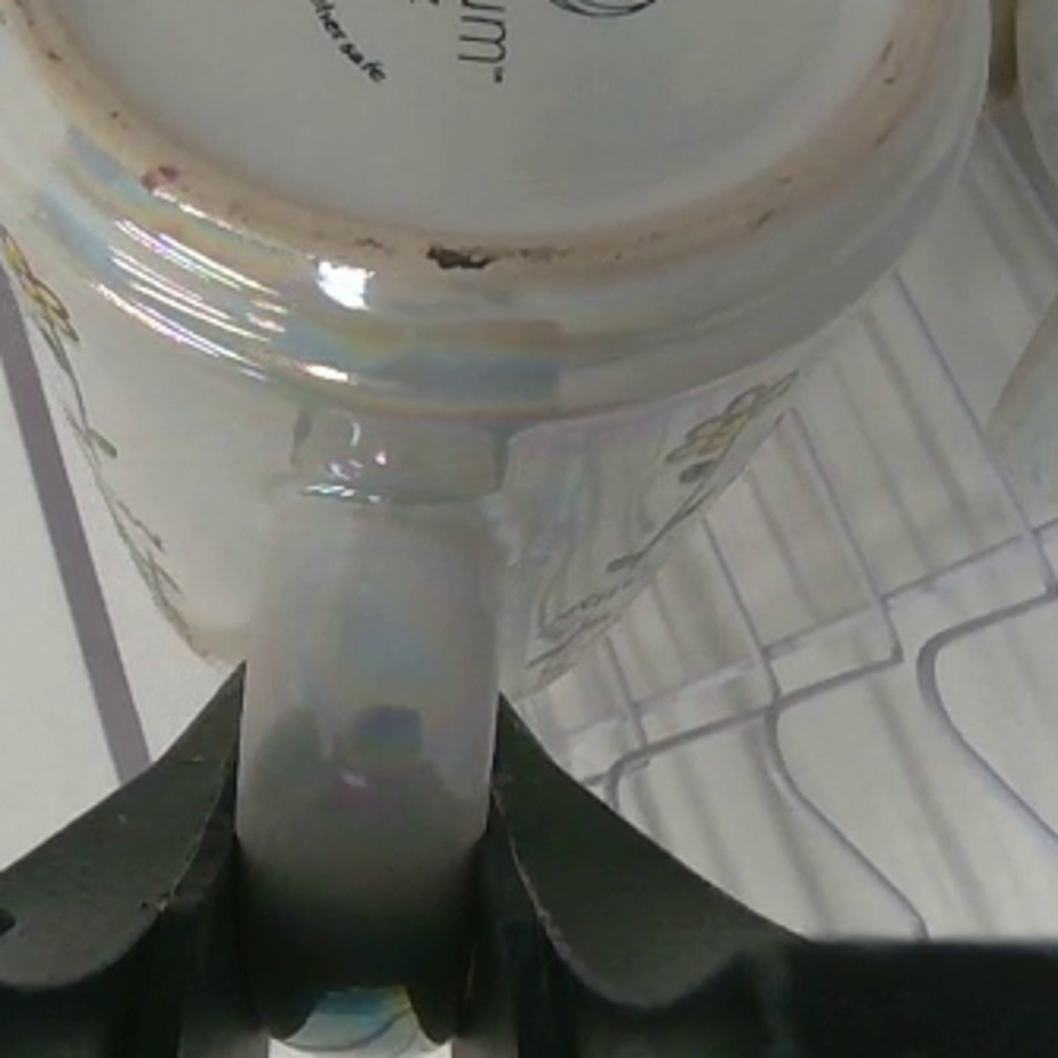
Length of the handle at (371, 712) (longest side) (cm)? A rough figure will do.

5 cm

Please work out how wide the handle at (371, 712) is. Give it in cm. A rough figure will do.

2 cm

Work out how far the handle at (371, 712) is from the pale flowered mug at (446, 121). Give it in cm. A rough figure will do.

4 cm

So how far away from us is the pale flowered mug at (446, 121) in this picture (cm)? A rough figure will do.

9 cm

